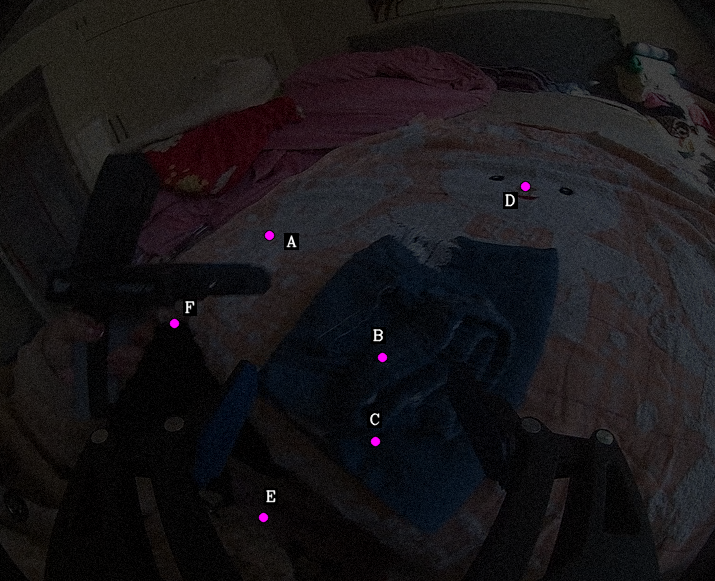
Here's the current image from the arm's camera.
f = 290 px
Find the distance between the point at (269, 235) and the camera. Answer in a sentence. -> From the viewpoint of this photo, the point at (269, 235) is 45.8 centimetres away.
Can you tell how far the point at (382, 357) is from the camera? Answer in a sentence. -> In camera coordinates, the point at (382, 357) has a depth of 17.1 centimetres.
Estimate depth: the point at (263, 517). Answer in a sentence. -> Looking through the camera, the point at (263, 517) is about 30.9 centimetres away.
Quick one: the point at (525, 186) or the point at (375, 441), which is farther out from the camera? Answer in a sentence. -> Out of the point at (375, 441) and the point at (525, 186), the one further from the camera is the point at (525, 186).
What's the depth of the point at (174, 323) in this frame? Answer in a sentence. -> The distance from the camera to the point at (174, 323) comes out to 38.9 centimetres.
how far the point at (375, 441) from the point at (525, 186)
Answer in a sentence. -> The point at (375, 441) and the point at (525, 186) are 39.1 centimetres apart.
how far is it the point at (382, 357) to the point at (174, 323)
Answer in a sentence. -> From the point at (382, 357) to the point at (174, 323) it is 37.5 centimetres.
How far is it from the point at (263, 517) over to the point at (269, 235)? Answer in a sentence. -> Measured point to point, the point at (263, 517) and the point at (269, 235) are 45.3 centimetres apart.
